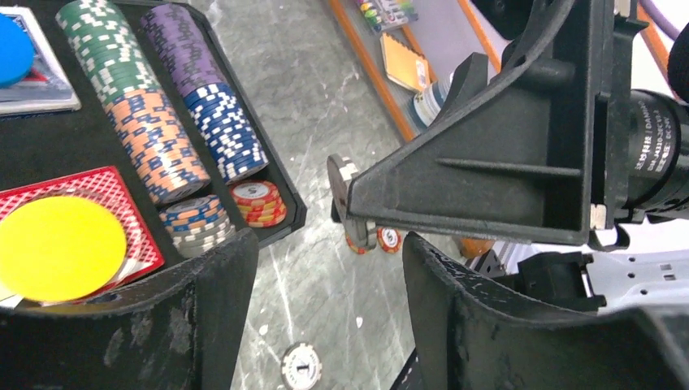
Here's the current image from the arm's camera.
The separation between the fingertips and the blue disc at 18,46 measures 0.19 metres.
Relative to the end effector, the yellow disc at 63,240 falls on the left.
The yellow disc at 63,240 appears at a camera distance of 0.16 metres.
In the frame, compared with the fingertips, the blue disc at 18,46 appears higher.
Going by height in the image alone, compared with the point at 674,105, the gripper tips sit lower.
